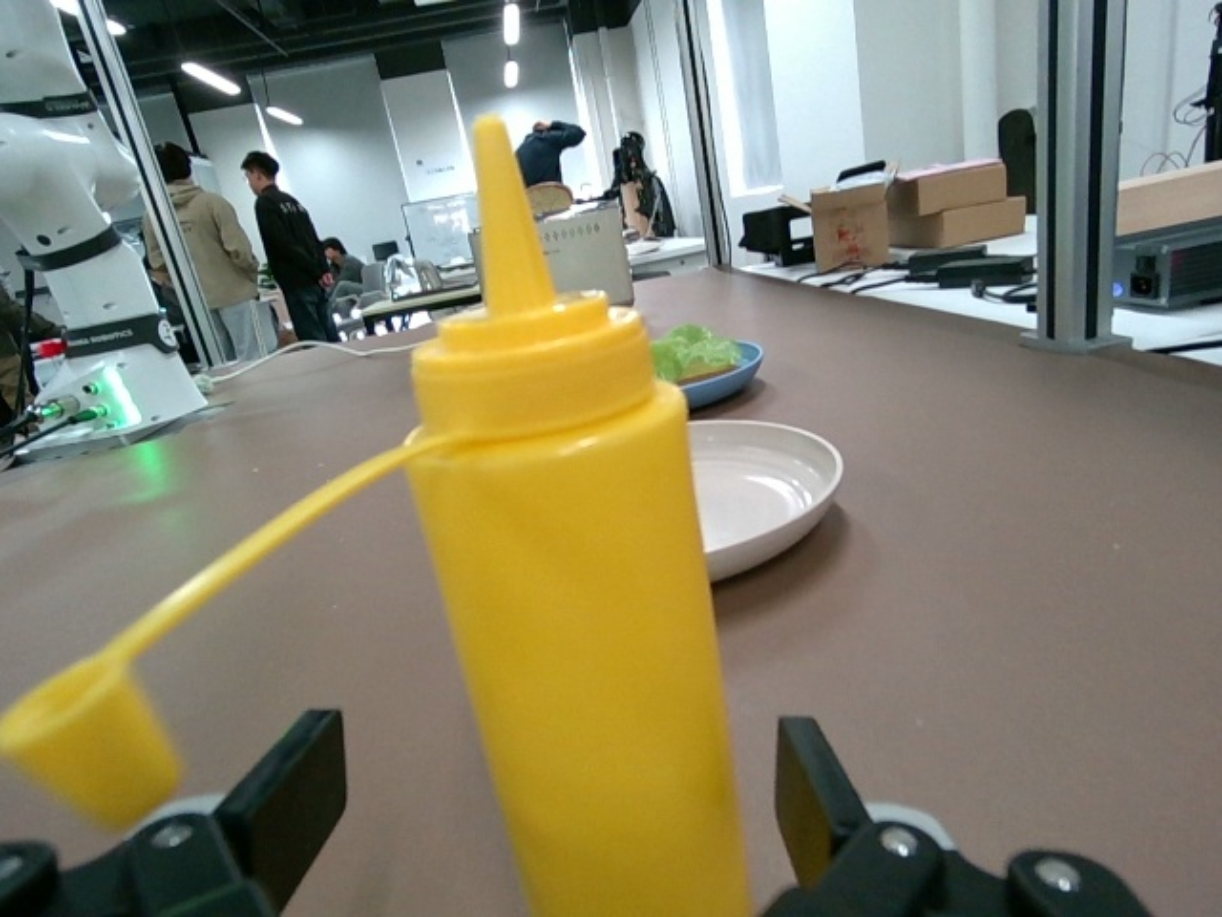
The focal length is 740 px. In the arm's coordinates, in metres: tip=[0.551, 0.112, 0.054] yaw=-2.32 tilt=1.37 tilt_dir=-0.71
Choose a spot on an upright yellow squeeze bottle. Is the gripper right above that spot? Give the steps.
Upright yellow squeeze bottle: at (575, 574)
Going straight down, the gripper lands: below the picture
Error right in the picture ≈ 0.015 m
Error up in the picture ≈ -0.038 m, after correcting for the viewing angle (in raw pixels, the point is above the landing spot)
Picture right, in the arm's axes = (cos(yaw), sin(yaw)) = (cos(-2.32), sin(-2.32)) = (-0.681, -0.732)
Picture up, in the arm's axes = (-sin(yaw), cos(yaw)) = (0.732, -0.681)
Move = error right * picture right + error up * picture up = 0.015 * (-0.681, -0.732) + (-0.038) * (0.732, -0.681) = (-0.038, 0.015) m
Goal = tip + move = (0.551, 0.112) + (-0.038, 0.015) = (0.513, 0.127) m
Distance to move = sqrt((-0.038)^2 + 0.015^2) = 0.041 m
Lined up (within 0.02 m)? 0.041 >= 0.02, so no
